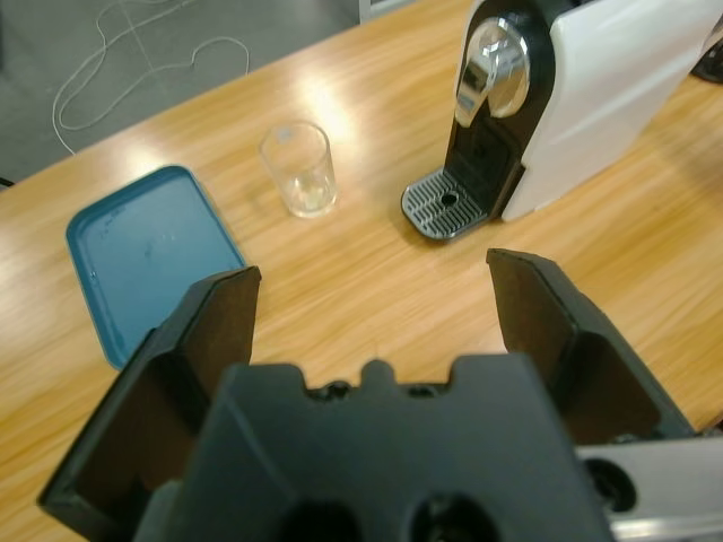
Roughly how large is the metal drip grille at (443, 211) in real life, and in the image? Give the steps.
Real span ≈ 7.8 cm
Endpoints: (418, 181), (460, 231)
Apparent span = √((460 − 418)² + (231 − 181)²) = 65 px
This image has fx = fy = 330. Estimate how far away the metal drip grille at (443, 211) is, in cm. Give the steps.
Depth = focal length × real span ÷ apparent span = 330 × 7.8 ÷ 65 = 39.6 cm
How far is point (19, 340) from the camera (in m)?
0.371
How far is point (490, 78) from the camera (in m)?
0.236
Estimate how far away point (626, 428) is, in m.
0.067
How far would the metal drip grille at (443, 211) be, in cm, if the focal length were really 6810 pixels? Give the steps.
Depth = focal length × real span ÷ apparent span = 6810 × 7.8 ÷ 65 = 817.2 cm
